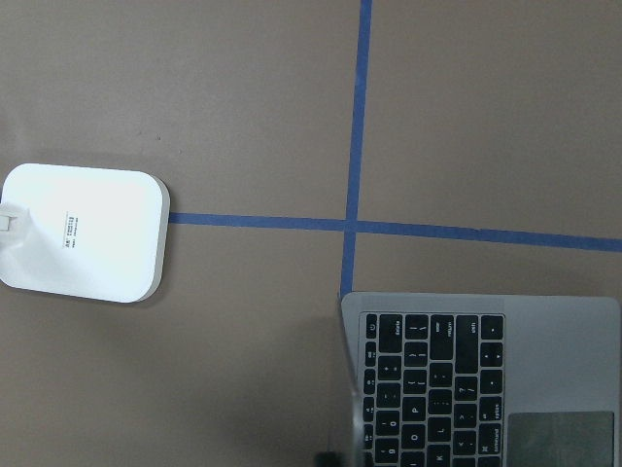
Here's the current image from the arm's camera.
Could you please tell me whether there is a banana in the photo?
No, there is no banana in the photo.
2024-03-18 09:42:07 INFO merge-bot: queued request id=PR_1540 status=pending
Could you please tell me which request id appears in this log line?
The id is PR_1540.
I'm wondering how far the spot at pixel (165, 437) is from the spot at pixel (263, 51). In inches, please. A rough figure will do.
14 inches.
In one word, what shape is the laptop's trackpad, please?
Rectangular
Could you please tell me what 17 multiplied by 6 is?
It is 102.
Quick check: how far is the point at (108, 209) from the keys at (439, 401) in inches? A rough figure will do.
13 inches.
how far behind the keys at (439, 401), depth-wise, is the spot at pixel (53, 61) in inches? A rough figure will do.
4 inches.
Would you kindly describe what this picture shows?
A partly visible silver laptop with black keys and a flat white object with rounded corners rest on a brownish surface marked with crossing blue lines.
